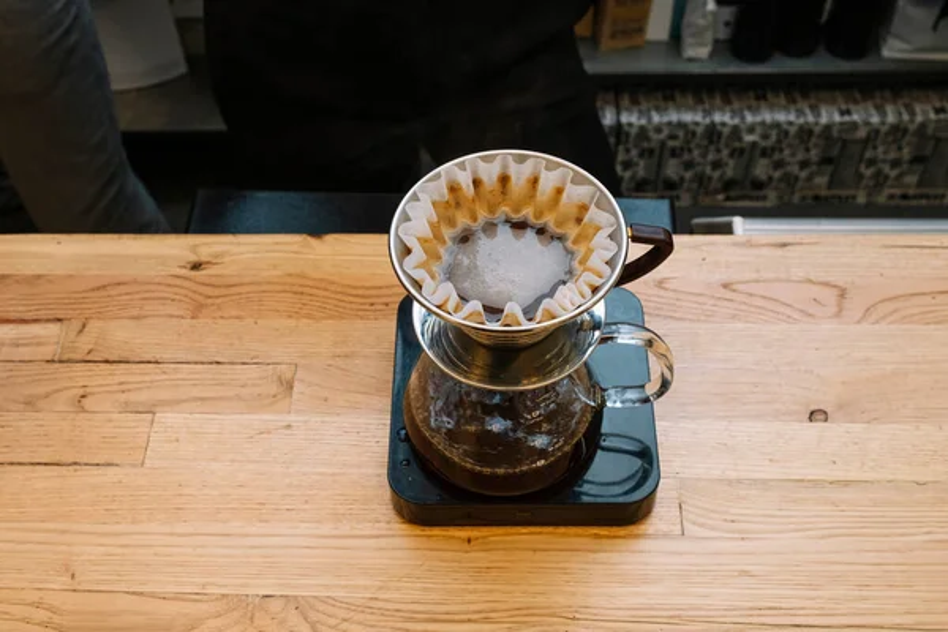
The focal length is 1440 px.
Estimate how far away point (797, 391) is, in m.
0.86
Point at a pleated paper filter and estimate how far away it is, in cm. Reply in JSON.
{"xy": [507, 240], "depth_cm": 74.2}
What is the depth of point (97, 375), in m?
0.88
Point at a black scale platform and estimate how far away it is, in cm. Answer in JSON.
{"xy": [588, 482], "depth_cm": 80.2}
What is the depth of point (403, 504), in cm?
80.3
